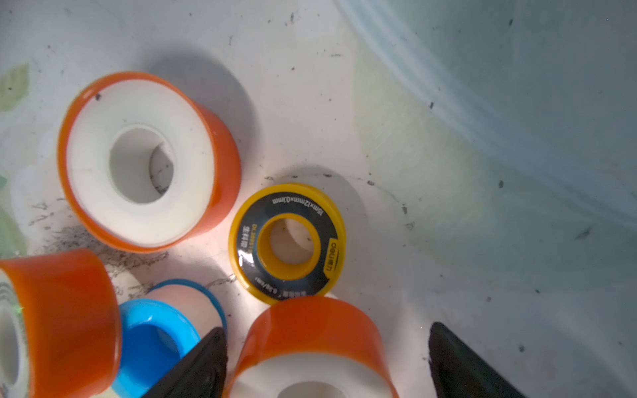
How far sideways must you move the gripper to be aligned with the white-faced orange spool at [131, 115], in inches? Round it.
Probably 3 inches left.

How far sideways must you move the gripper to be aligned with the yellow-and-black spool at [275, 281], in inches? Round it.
Probably 1 inch left.

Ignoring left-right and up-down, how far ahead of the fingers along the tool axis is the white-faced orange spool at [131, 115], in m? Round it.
About 0.04 metres.

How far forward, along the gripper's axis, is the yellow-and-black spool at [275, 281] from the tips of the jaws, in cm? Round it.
2 centimetres or so.

